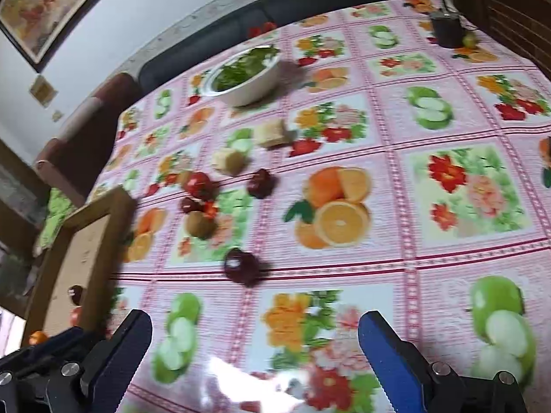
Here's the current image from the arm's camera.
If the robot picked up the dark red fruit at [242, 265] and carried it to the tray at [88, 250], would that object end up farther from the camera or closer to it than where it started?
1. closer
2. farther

2

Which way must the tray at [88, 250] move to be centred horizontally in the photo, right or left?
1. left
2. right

2

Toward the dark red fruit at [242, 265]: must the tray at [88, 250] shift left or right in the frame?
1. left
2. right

2

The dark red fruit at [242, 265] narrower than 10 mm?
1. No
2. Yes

1

